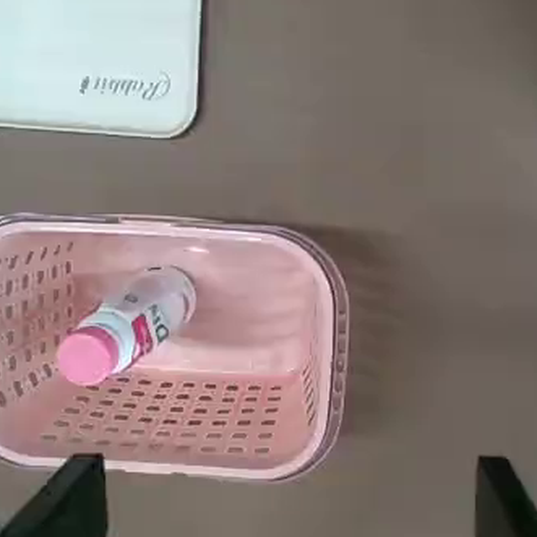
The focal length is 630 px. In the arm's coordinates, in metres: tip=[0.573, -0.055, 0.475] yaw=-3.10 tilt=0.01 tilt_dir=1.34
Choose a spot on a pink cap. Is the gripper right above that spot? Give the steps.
Pink cap: at (86, 356)
Where the gripper would land: (326, 271)
Offset right in the picture ≈ -0.165 m
Offset up in the picture ≈ -0.053 m
Picture right, in the arm's axes = (cos(yaw), sin(yaw)) = (cos(-3.10), sin(-3.10)) = (-0.999, -0.042)
Picture up, in the arm's axes = (-sin(yaw), cos(yaw)) = (0.042, -0.999)
Move = offset right · picture right + offset up · picture up = -0.165 · (-0.999, -0.042) + (-0.053) · (0.042, -0.999) = (0.163, 0.060) m
New position = tip + move = (0.573, -0.055) + (0.163, 0.060) = (0.736, 0.005) m
Distance to move = √(0.163² + 0.060²) = 0.174 m
Lined up (within 0.02 m)? 0.174 ≥ 0.02, so no
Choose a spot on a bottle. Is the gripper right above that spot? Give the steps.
Bottle: at (137, 320)
Where the gripper would land: (326, 271)
Offset right in the picture ≈ -0.146 m
Offset up in the picture ≈ -0.040 m
Picture right, in the arm's axes = (cos(yaw), sin(yaw)) = (cos(-3.10), sin(-3.10)) = (-0.999, -0.042)
Picture up, in the arm's axes = (-sin(yaw), cos(yaw)) = (0.042, -0.999)
Move = offset right · picture right + offset up · picture up = -0.146 · (-0.999, -0.042) + (-0.040) · (0.042, -0.999) = (0.144, 0.046) m
New position = tip + move = (0.573, -0.055) + (0.144, 0.046) = (0.717, -0.009) m
Distance to move = √(0.144² + 0.046²) = 0.151 m
Lined up (within 0.02 m)? 0.151 ≥ 0.02, so no
